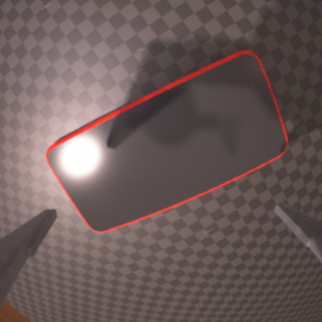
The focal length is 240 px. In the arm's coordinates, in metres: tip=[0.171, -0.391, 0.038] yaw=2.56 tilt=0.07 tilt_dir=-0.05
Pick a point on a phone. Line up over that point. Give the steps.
Phone: pixel (172, 144)
Spot straight below the gripper: (168, 174)
Gap right in the picture ≈ 0.002 m
Gap up in the picture ≈ 0.019 m
Picture right, in the arm's axes = (cos(yaw), sin(yaw)) = (cos(2.56), sin(2.56)) = (-0.836, 0.549)
Picture up, in the arm's axes = (-sin(yaw), cos(yaw)) = (-0.549, -0.836)
Move = gap right × picture right + gap up × picture up = 0.002 × (-0.836, 0.549) + 0.019 × (-0.549, -0.836) = (-0.012, -0.015) m
Target = tip + move = (0.171, -0.391) + (-0.012, -0.015) = (0.159, -0.406) m
Distance to move = √((-0.012)² + (-0.015)²) = 0.019 m
Lined up before the move (within 0.02 m)? 0.019 < 0.02, so yes
